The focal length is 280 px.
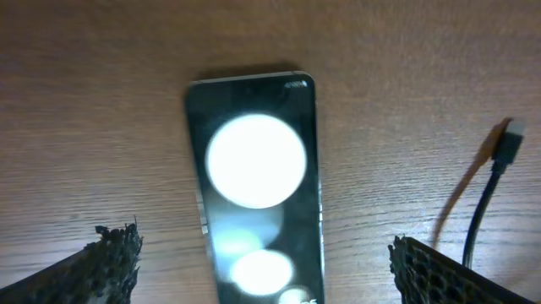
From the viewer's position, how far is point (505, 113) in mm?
164

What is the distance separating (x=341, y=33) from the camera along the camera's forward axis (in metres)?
0.148

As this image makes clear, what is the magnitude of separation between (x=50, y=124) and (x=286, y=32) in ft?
0.463

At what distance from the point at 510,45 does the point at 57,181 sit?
0.273 metres

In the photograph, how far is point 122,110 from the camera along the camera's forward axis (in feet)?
0.501

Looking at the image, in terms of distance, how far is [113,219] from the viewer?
16.9 cm

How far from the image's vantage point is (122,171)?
0.530 ft

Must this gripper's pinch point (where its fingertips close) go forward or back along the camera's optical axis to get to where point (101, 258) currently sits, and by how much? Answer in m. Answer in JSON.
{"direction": "back", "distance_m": 0.018}

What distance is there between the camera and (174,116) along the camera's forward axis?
0.155 metres

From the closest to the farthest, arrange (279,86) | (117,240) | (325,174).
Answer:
(117,240)
(279,86)
(325,174)

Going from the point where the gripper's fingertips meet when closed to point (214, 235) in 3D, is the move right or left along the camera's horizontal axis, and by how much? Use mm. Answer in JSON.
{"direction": "left", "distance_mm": 34}

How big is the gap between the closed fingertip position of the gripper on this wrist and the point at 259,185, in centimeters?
6.8

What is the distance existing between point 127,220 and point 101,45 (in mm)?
102

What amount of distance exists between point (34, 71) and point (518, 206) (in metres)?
0.303

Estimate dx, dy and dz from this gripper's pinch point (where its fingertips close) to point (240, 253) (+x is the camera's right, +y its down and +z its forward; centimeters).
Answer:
(-1.8, 3.1, 7.9)

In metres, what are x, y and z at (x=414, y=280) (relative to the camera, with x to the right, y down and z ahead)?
(0.044, 0.040, 0.084)

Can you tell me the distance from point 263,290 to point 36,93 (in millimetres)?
180

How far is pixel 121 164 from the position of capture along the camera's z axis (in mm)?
160

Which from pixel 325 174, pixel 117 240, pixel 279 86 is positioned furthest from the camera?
pixel 325 174

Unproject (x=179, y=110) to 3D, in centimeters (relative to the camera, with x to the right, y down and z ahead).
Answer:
(-5.1, -2.4, 15.4)

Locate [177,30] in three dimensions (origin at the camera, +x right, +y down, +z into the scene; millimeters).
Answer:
(-50, -64, 144)

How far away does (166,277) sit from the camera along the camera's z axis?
0.180 meters

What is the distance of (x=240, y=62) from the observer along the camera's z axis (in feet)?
0.491

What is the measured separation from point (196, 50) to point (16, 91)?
10.1cm

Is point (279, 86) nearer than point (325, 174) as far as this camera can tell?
Yes

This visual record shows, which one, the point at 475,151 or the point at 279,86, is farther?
the point at 475,151

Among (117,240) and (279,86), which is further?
(279,86)
